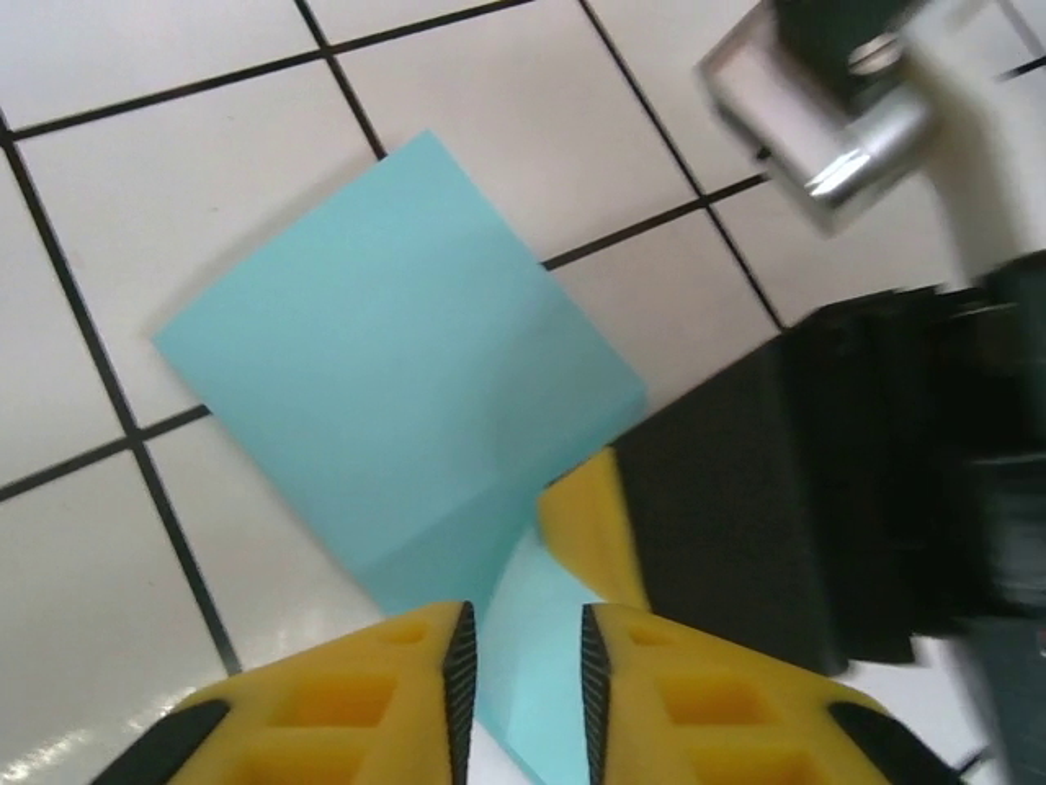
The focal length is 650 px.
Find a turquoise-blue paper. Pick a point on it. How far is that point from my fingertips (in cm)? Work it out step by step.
Where the fingertips would meet: at (529, 631), depth ≈ 9.4 cm
Turquoise-blue paper: at (394, 358), depth ≈ 19.6 cm
Ahead = object depth - fingertip depth = 19.6 - 9.4 = 10.2 cm
Right of the fingertips ≈ -3.9 cm
Down from the fingertips ≈ -4.5 cm
Straight-line distance = √(ahead² + right² + down²) = √(10.2² + (-3.9)² + (-4.5)²) = 11.8 cm
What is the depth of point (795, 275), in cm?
23.3
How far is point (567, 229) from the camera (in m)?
0.219
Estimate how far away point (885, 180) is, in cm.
12.2
